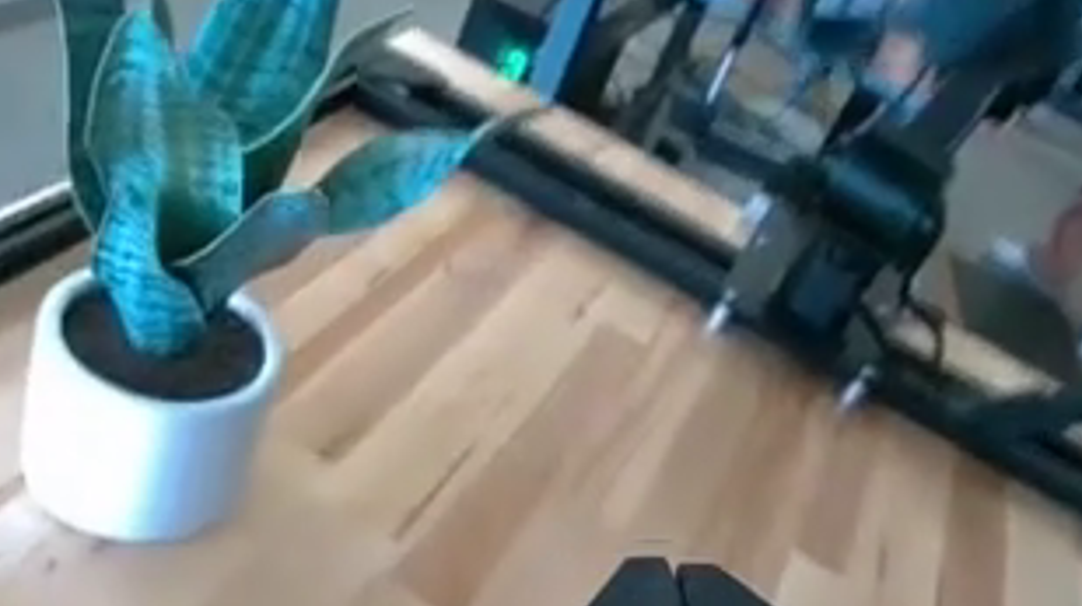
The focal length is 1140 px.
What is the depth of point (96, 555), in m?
0.457
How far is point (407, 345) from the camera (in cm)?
63.9
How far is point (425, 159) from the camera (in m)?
0.436
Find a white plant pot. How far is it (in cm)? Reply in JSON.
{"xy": [134, 457], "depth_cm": 43.6}
